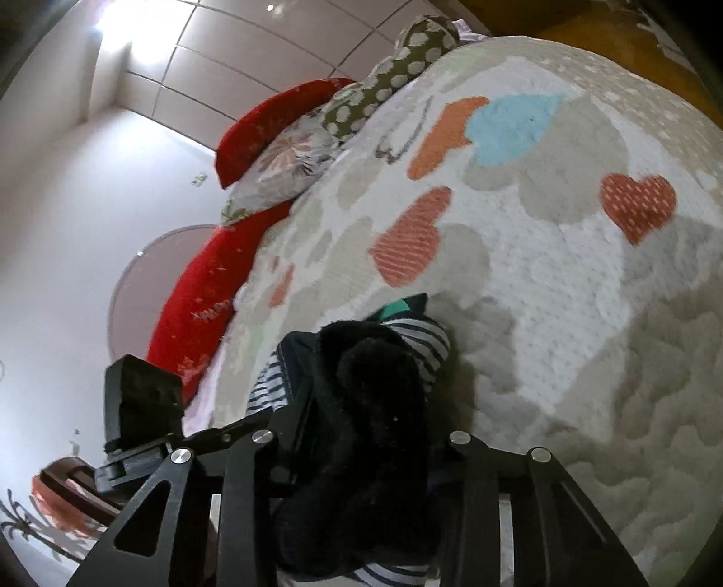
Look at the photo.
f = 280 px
What depth would a depth sensor at the camera report for pixel (430,101)? Report lengths in inches.
11.1
What depth would a depth sensor at the camera report for pixel (336,316)? Report lengths in inches.
10.0
What depth would a depth sensor at the camera report for pixel (237,458)? Report lengths in inches.
2.6
What depth would a depth sensor at the camera report for pixel (352,72)? Report lengths in inches.
56.8
What depth would a depth sensor at the camera report for pixel (306,280)? Report lengths in inches.
14.6
What depth would a depth sensor at the camera report for pixel (387,469)? Report lengths in inches.
3.2
What distance is there between pixel (387,469) and pixel (161,342)? Report lengths in inches.
40.2
Looking at this photo, what's the depth of pixel (161,342)? Report lengths in inches.
32.0
